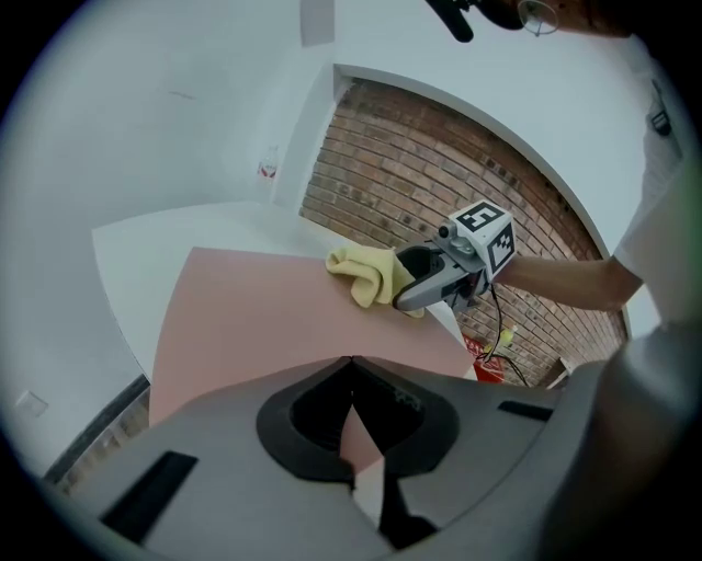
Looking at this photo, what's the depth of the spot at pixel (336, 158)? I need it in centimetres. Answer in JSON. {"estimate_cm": 67.0}
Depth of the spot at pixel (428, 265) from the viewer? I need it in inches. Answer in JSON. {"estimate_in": 9.6}
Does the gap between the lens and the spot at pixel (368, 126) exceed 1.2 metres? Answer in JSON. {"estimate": false}
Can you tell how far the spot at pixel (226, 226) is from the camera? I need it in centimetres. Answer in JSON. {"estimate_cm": 33.9}
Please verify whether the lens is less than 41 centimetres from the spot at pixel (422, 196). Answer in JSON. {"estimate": false}
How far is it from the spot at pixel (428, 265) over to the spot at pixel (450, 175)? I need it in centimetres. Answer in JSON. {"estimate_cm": 61.6}
